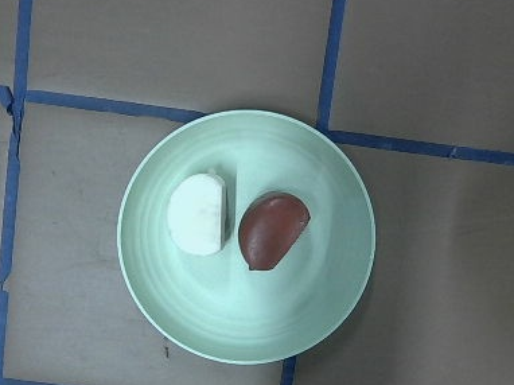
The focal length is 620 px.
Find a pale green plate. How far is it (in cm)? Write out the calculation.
Position in the image: (228, 311)
Endpoints: (117, 236), (374, 236)
Size in pixels = 374 − 117 = 257 px
Physical size ≈ 20.0 cm
Depth = focal length × physical size / size in pixels = 620 × 20.0 / 257 = 48.2 cm
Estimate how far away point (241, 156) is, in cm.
49.8
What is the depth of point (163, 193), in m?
0.499
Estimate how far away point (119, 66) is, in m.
0.492
